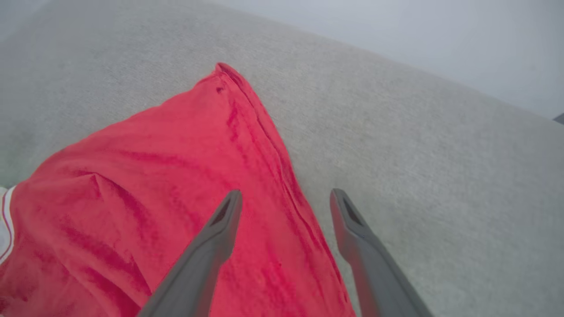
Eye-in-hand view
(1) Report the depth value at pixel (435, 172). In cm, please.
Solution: Approx. 21.2 centimetres
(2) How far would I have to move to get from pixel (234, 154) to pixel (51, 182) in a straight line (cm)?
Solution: Approx. 19.3 centimetres
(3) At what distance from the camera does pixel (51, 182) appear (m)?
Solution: Approx. 0.217 metres
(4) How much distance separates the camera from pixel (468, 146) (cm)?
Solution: Approx. 22.3 centimetres
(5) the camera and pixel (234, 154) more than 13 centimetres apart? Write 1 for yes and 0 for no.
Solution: 1
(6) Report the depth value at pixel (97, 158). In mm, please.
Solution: Approx. 226 millimetres
